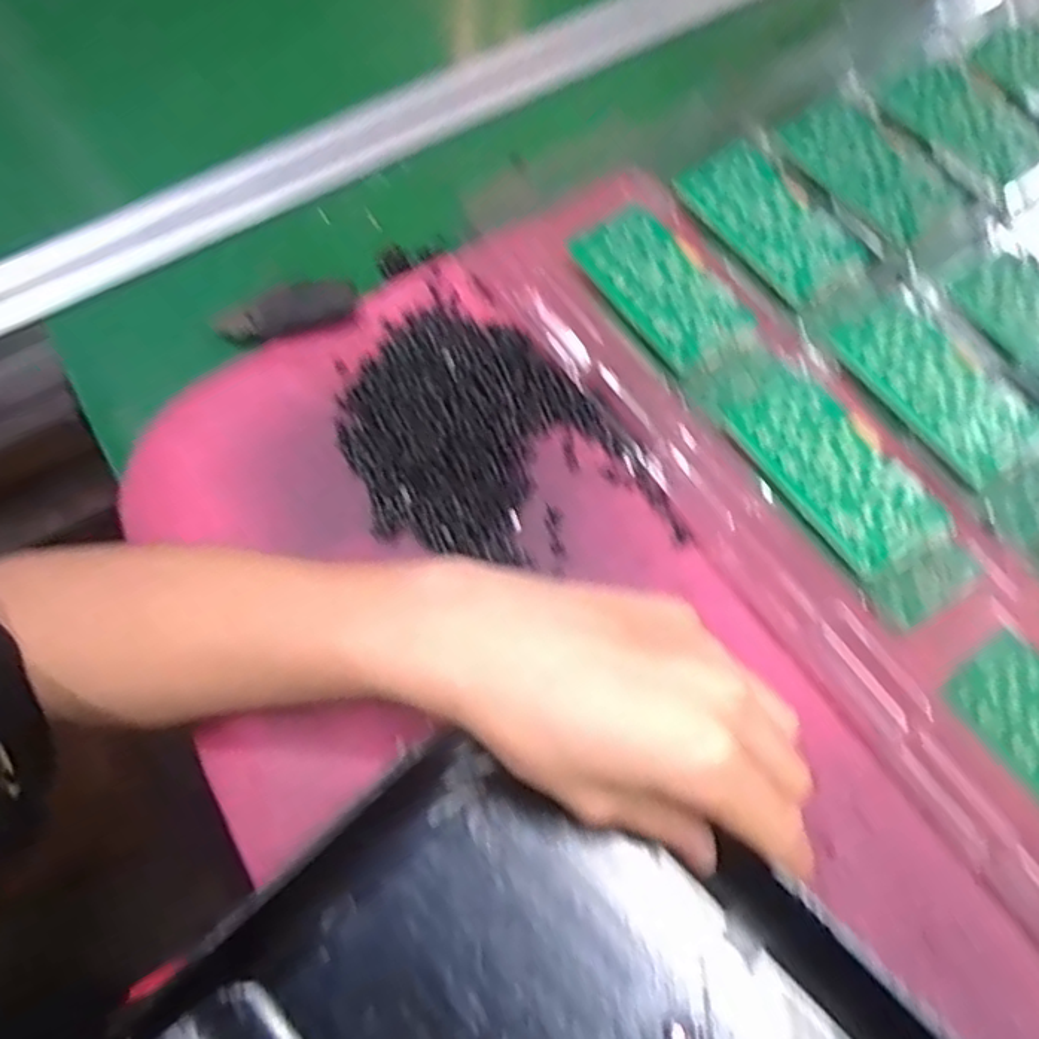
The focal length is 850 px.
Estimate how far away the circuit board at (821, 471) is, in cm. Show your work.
Edges: (741, 374), (914, 557)
Real size ≈ 10.7 cm
Size in the image = √((914 − 741)² + (557 − 374)²) = 252 px
Depth = focal length × real size ÷ size in the image = 850 × 10.7 ÷ 252 = 36.1 cm
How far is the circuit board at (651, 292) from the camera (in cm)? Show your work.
Edges: (599, 222), (721, 357)
Real size ≈ 8.7 cm
Size in the image = √((721 − 599)² + (357 − 222)²) = 182 px
Depth = focal length × real size ÷ size in the image = 850 × 8.7 ÷ 182 = 40.6 cm
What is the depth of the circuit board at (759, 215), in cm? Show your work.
Edges: (706, 157), (842, 286)
Real size ≈ 9.3 cm
Size in the image = √((842 − 706)² + (286 − 157)²) = 187 px
Depth = focal length × real size ÷ size in the image = 850 × 9.3 ÷ 187 = 42.3 cm
